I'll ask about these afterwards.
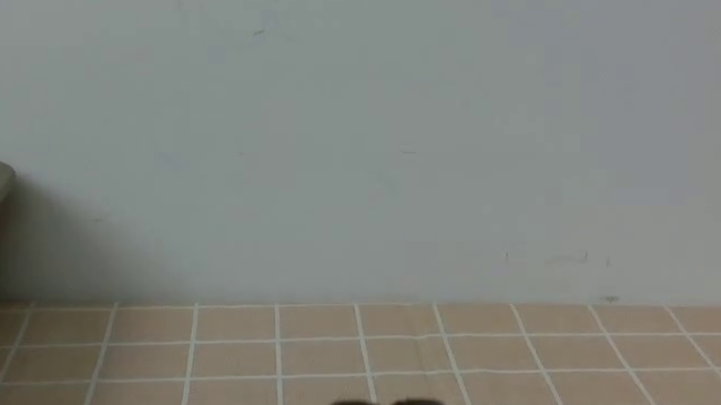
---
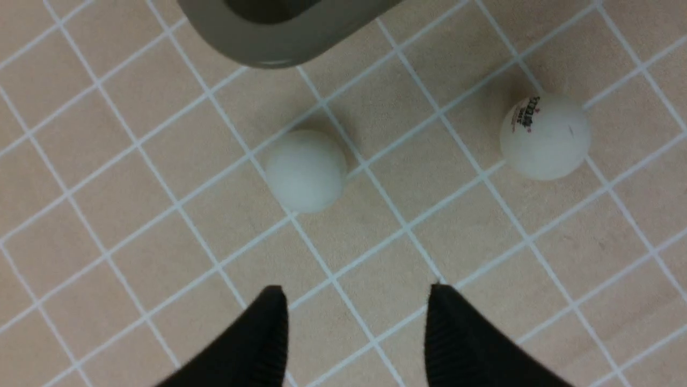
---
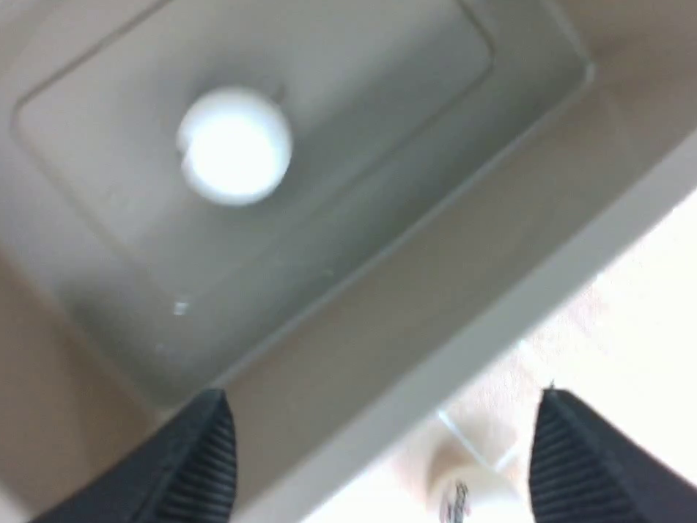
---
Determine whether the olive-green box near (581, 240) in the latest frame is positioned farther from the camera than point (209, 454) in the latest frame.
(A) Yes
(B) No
(A)

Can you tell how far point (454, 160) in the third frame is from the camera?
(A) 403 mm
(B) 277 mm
(B)

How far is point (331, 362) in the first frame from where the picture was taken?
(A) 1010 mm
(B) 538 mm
(B)

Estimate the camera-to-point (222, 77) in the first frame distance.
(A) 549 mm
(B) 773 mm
(A)

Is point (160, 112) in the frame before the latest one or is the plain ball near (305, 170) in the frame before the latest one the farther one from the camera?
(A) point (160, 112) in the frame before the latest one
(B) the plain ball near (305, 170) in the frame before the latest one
(A)

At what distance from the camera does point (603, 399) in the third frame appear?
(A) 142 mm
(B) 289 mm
(B)

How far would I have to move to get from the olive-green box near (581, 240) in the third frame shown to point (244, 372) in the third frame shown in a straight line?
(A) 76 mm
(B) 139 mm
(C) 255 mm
(B)

